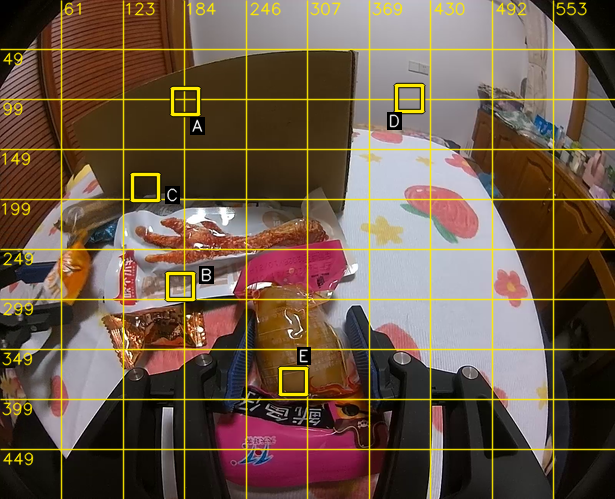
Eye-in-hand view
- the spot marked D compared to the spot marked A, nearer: spot marked A
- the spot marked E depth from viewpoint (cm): 8
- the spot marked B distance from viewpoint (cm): 13
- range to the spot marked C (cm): 19
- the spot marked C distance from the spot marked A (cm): 11
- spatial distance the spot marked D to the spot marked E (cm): 206
